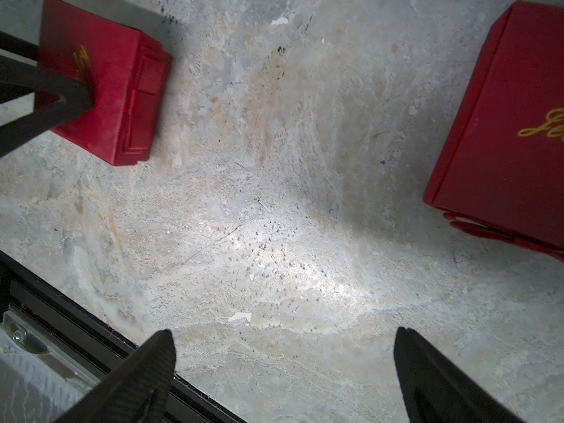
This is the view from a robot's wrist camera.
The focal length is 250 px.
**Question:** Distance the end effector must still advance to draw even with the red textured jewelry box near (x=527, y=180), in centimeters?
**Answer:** About 3.8 cm.

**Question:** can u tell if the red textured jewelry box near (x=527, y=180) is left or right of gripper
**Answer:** Right, as far as I can tell.

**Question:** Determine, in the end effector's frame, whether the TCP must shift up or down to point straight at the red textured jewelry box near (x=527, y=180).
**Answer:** Go up.

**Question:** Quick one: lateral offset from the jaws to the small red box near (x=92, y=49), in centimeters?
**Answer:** 12.8 cm left, more or less.

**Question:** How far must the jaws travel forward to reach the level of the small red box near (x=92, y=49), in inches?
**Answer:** Around 5.0 in to go.

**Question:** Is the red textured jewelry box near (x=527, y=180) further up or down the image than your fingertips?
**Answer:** In the image, the red textured jewelry box near (x=527, y=180) appears further up.

